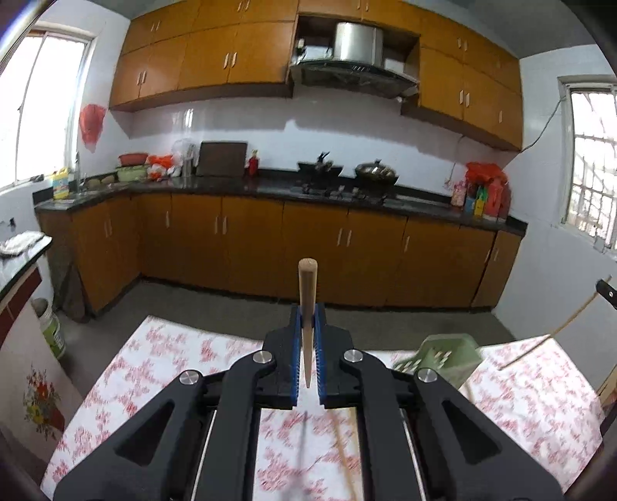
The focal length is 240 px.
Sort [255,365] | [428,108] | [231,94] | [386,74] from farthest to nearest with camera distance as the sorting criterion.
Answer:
1. [231,94]
2. [428,108]
3. [386,74]
4. [255,365]

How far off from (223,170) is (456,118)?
1.855m

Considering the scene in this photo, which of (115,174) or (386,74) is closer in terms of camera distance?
(386,74)

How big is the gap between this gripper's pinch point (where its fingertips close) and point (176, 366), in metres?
0.363

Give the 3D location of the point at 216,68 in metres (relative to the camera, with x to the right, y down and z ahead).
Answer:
(-0.637, -1.267, 1.199)

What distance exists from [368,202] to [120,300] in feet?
6.085

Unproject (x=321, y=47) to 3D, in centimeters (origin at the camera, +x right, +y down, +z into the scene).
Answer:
(10.8, -167.7, 142.3)

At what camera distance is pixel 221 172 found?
1770 mm

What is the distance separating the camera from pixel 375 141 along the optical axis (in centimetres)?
172.3

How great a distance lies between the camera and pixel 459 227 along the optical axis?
54.19 inches

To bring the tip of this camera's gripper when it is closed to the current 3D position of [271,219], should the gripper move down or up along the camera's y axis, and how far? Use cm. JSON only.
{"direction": "up", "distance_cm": 22.0}

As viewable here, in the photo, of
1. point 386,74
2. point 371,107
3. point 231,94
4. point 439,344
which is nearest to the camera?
point 439,344

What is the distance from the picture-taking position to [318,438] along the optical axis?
0.267 m

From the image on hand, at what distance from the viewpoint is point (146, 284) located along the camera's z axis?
5.144ft

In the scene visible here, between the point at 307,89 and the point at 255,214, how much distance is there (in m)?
1.135

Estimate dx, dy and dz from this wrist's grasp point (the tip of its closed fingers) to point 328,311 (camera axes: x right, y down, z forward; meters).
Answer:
(0.145, 0.389, 1.485)

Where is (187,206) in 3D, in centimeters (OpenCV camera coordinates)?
(-77.0, -28.1, 136.4)

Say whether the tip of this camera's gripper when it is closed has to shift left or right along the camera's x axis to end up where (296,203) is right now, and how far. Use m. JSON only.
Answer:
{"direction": "left", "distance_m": 0.066}

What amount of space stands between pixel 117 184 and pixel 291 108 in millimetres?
1548

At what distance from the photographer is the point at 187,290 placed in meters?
1.618

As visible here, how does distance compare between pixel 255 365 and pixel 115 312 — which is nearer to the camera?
pixel 255 365

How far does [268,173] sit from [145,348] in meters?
1.684

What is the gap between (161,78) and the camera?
1198mm

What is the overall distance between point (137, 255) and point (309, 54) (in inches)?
83.35

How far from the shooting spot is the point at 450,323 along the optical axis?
152.8 cm

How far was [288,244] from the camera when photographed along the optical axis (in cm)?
145.4

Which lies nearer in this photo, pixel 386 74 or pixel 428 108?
pixel 386 74
